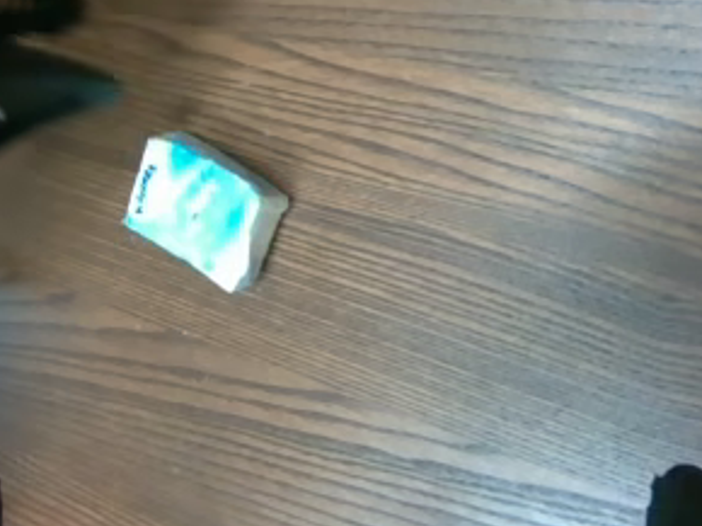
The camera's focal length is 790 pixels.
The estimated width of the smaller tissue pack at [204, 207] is 0.08 meters.
